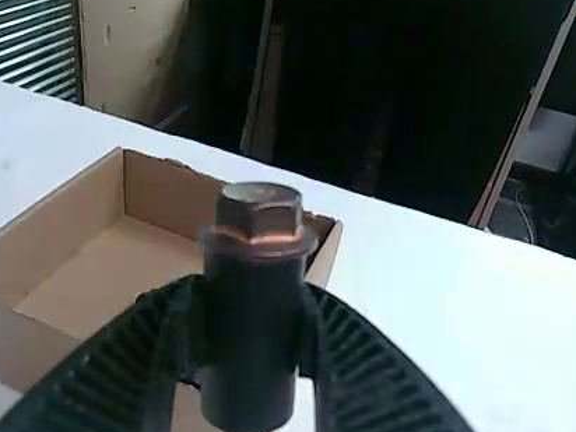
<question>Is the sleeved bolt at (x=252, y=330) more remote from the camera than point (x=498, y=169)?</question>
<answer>no</answer>
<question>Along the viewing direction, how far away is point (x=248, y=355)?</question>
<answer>12.5cm</answer>
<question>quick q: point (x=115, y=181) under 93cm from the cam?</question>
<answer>yes</answer>
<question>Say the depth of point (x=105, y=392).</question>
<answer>9.6cm</answer>
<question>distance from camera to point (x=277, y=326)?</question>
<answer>12.3cm</answer>
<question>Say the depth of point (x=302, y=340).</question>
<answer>12.8cm</answer>
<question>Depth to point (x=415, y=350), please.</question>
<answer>36.7cm</answer>
